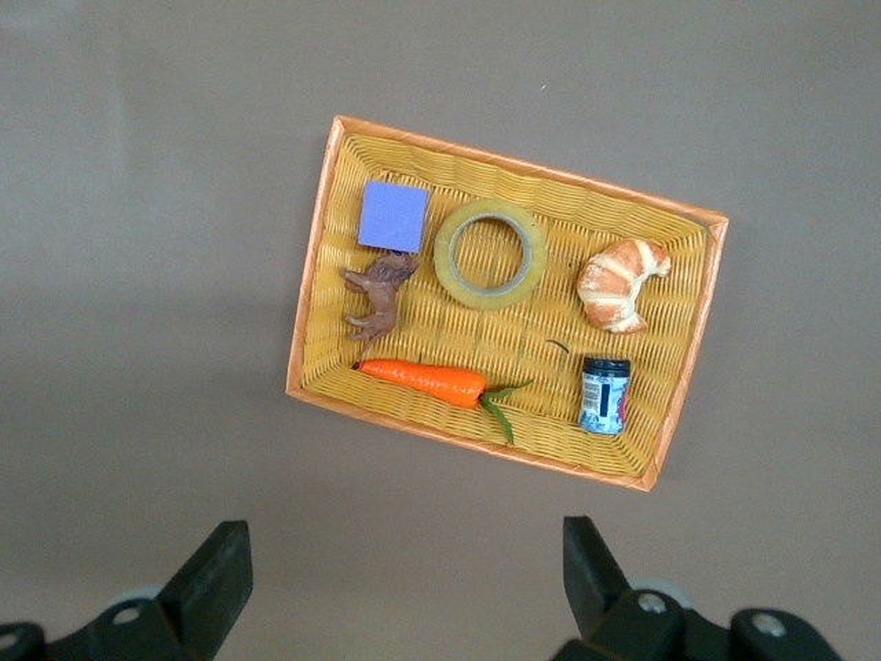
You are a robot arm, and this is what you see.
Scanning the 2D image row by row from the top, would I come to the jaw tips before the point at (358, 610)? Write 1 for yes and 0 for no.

1.

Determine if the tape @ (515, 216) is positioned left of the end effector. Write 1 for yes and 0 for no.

0

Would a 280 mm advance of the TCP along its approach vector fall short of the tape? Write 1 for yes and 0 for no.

1

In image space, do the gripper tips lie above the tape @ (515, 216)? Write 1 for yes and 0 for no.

0.

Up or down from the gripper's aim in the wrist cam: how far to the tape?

Should be 133 mm up.

